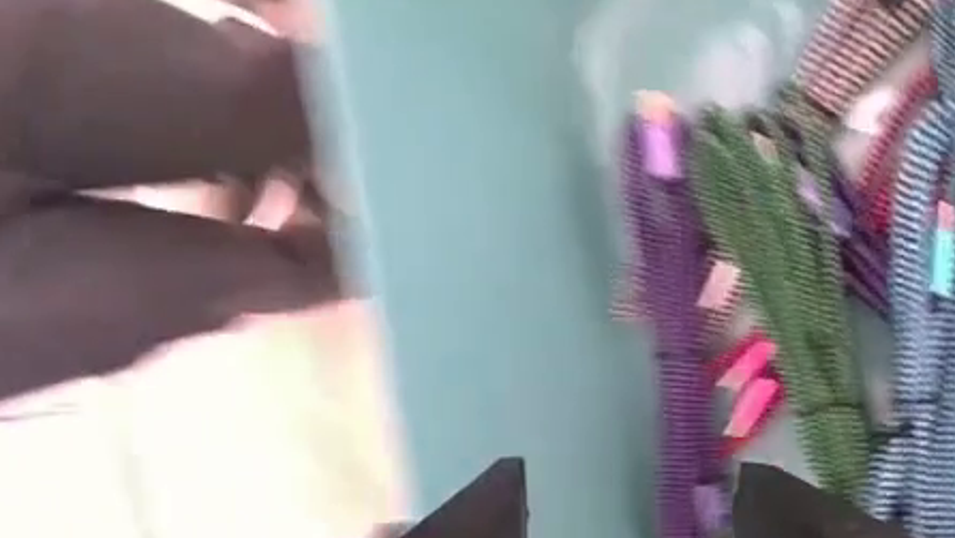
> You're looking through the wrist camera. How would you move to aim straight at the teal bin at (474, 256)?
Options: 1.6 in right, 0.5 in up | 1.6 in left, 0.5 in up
1.6 in left, 0.5 in up
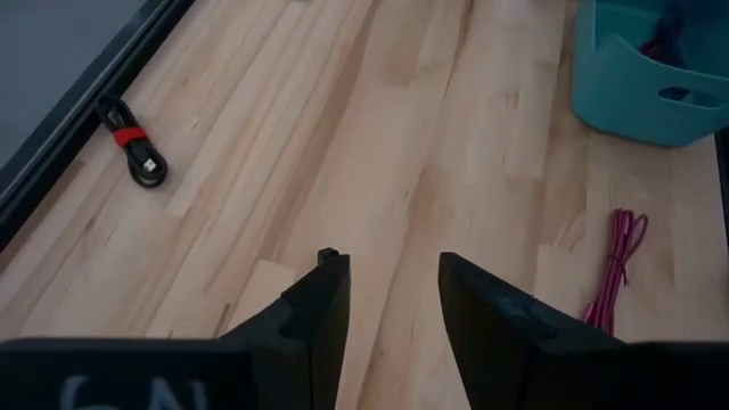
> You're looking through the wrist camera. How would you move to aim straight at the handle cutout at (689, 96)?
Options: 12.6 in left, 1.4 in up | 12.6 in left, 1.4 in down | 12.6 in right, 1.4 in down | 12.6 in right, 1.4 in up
12.6 in right, 1.4 in up
